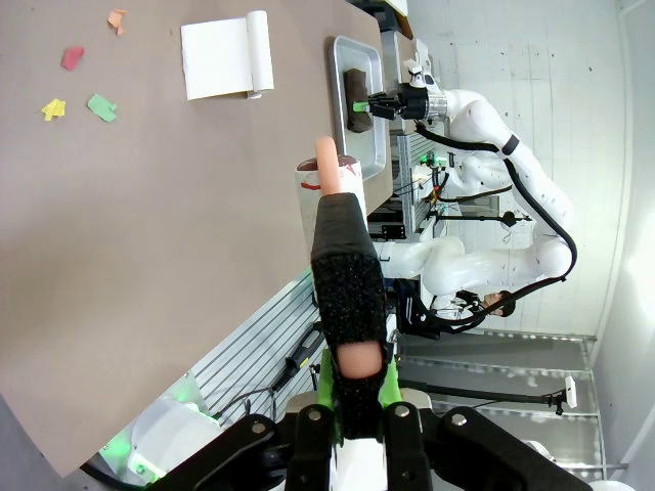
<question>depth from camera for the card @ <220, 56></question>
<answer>It's about 16.3 in away.</answer>
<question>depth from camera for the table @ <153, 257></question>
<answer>It's about 15.7 in away.</answer>
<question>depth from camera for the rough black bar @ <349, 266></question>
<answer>It's about 3.8 in away.</answer>
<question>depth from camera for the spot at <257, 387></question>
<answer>It's about 32.6 in away.</answer>
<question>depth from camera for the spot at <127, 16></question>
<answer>It's about 12.4 in away.</answer>
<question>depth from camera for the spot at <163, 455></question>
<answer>It's about 18.9 in away.</answer>
